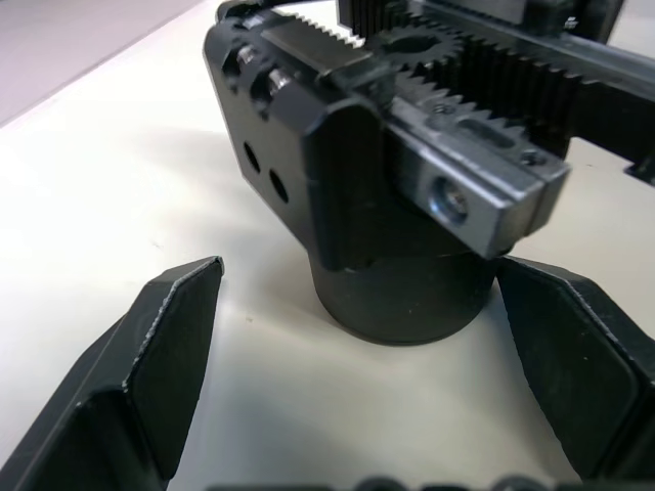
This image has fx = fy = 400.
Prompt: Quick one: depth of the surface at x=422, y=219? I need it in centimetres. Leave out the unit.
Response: 6.5

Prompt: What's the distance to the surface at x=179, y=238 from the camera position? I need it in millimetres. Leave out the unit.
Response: 119

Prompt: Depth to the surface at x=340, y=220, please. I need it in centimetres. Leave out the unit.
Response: 6.0

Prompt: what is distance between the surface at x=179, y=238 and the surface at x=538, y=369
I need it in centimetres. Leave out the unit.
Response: 9.9

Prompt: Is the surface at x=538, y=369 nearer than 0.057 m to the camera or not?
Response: no

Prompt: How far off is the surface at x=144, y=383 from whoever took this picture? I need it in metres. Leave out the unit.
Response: 0.060

